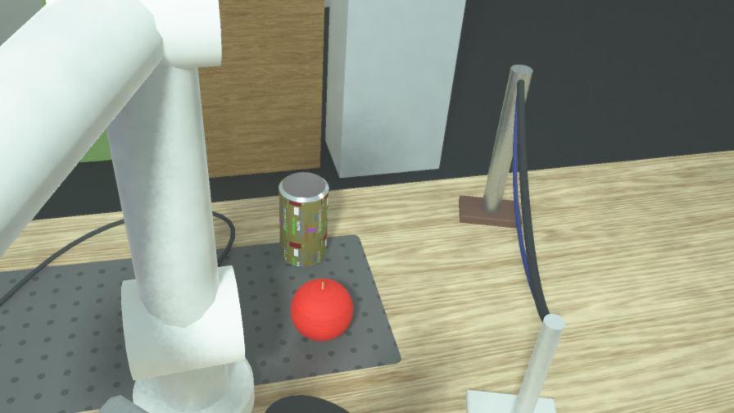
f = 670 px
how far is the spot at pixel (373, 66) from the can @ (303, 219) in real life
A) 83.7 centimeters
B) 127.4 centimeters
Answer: B) 127.4 centimeters
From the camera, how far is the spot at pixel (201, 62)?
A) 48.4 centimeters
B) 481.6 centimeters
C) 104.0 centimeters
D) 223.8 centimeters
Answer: A) 48.4 centimeters
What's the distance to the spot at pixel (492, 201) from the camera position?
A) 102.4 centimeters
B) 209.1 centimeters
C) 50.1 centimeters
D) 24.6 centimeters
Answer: A) 102.4 centimeters
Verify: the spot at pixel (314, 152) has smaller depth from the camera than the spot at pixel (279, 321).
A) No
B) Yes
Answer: A) No
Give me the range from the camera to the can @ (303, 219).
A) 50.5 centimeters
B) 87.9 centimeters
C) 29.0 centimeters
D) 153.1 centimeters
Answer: B) 87.9 centimeters
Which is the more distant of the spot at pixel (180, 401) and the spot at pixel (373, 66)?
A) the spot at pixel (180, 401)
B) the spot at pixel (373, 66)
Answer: B) the spot at pixel (373, 66)
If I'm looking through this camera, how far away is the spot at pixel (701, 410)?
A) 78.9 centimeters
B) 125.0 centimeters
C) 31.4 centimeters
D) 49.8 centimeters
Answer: A) 78.9 centimeters
